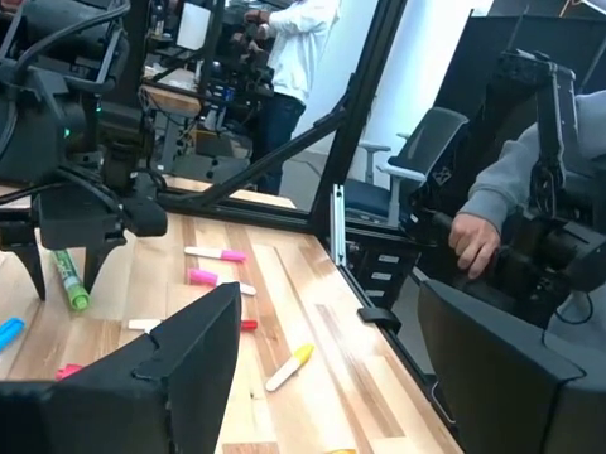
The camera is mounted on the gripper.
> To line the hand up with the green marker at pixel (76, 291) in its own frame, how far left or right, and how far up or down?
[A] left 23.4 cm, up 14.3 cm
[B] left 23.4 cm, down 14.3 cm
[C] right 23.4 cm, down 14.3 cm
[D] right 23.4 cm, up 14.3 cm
B
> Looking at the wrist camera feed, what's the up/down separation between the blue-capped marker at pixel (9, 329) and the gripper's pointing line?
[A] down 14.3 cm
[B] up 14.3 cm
A
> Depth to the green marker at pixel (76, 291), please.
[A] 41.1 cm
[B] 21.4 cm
A
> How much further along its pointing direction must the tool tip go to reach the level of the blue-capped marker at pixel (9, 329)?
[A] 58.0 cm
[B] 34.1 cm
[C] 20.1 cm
C
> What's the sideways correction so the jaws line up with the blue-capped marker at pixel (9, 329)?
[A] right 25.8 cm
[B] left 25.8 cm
B
